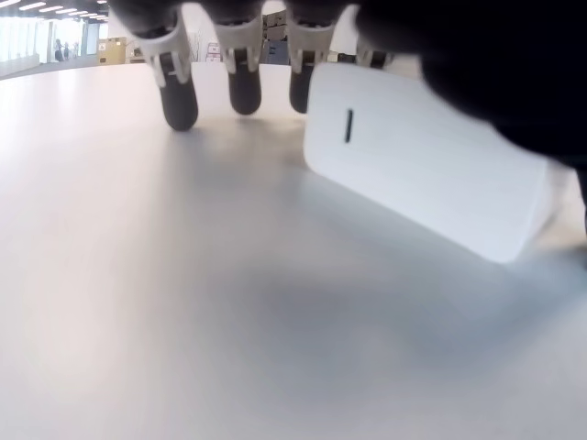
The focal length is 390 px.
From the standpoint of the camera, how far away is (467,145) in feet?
0.198

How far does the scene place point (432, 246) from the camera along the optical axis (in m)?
0.069

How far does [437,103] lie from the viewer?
2.48 inches

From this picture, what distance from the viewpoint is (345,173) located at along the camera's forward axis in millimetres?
85

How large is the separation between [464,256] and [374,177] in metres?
0.025

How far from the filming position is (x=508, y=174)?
0.056 metres

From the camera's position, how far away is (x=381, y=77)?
0.071 meters

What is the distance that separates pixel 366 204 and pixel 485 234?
0.090ft

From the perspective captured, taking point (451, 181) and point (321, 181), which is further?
point (321, 181)

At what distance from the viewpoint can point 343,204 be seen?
0.081 meters

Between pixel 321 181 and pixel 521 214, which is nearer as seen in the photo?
pixel 521 214

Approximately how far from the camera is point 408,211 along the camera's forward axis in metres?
0.075

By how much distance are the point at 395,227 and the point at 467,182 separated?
18mm

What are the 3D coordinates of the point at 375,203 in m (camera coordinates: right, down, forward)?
(0.018, -0.005, 0.081)

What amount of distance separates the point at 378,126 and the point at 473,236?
0.095 feet

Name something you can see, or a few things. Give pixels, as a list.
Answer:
- white charger (423, 159)

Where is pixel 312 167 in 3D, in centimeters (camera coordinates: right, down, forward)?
(0.5, -1.4, 9.4)
